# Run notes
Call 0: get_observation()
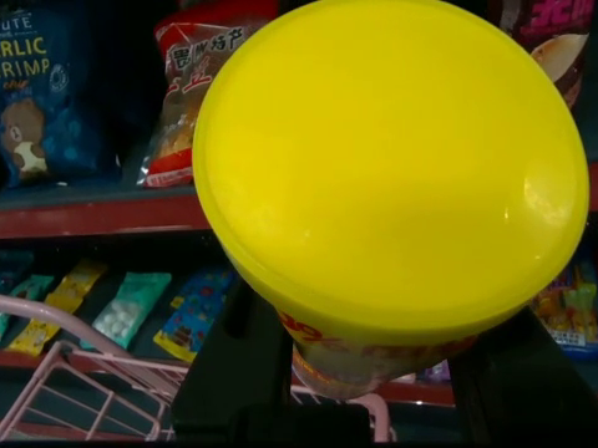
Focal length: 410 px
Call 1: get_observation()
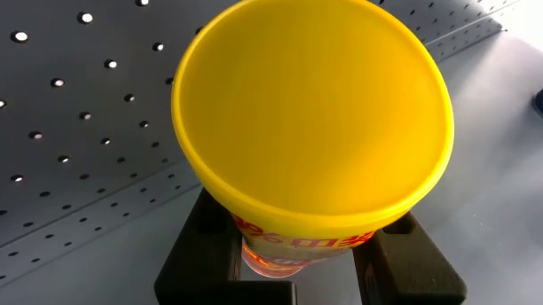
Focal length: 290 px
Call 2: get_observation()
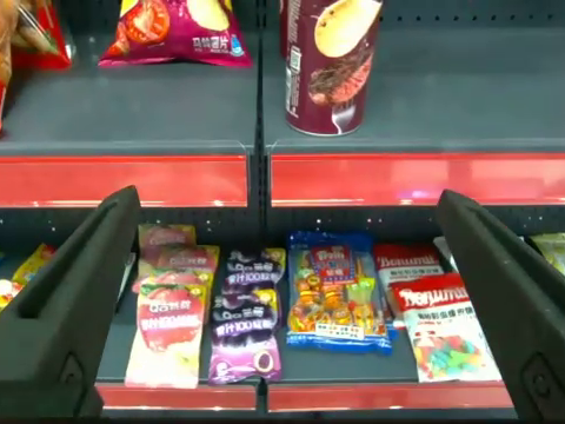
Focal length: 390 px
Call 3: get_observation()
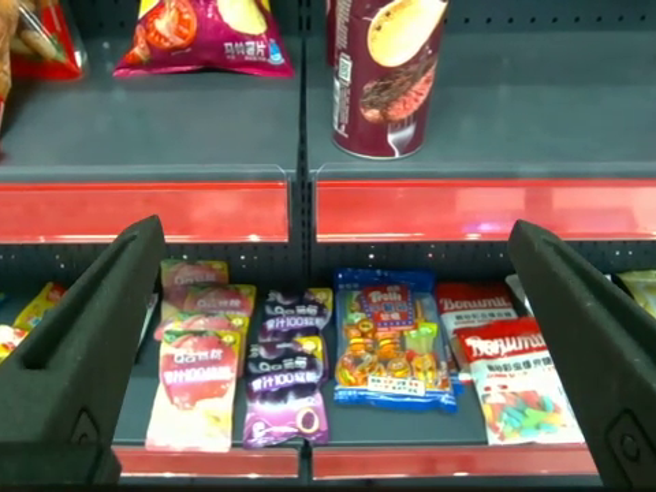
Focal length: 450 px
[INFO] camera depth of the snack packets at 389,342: 24.7 in.
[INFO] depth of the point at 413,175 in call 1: 2.4 in.
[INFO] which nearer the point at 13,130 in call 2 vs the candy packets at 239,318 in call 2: The point at 13,130 in call 2.
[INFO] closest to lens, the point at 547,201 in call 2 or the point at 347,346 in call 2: The point at 547,201 in call 2.
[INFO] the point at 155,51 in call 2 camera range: 15.8 in.
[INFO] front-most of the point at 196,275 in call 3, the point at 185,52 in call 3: The point at 185,52 in call 3.
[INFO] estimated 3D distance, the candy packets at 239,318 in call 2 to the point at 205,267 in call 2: 4.4 in.
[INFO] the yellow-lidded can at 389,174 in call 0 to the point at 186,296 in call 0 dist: 37.4 in.
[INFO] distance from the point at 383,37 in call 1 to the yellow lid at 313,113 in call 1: 1.1 in.
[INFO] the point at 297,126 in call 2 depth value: 12.1 in.
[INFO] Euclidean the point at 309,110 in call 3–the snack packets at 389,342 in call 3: 14.9 in.
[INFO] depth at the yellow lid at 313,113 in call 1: 2.6 in.
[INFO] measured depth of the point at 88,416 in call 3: 3.1 in.
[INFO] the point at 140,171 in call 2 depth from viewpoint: 11.2 in.
